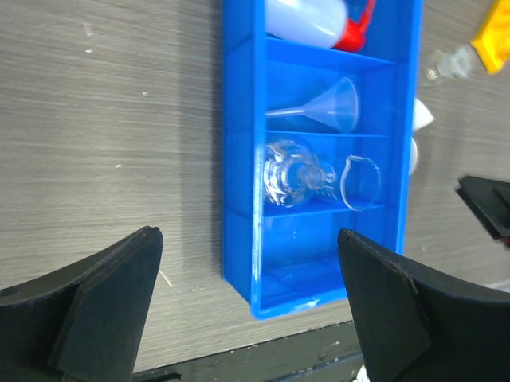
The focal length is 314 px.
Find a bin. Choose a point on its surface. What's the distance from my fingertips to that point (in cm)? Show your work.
Where the fingertips would meet: at (248, 231), depth ≈ 14.9 cm
Bin: at (240, 239), depth ≈ 30.0 cm
Ahead = object depth − fingertip depth = 30.0 − 14.9 = 15.1 cm
Right of the fingertips ≈ -1.1 cm
Down from the fingertips ≈ 2.6 cm
Straight-line distance = √(ahead² + right² + down²) = √(15.1² + (-1.1)² + 2.6²) = 15.4 cm
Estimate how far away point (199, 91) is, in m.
0.318
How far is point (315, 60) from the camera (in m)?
0.344
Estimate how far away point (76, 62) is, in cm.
26.6
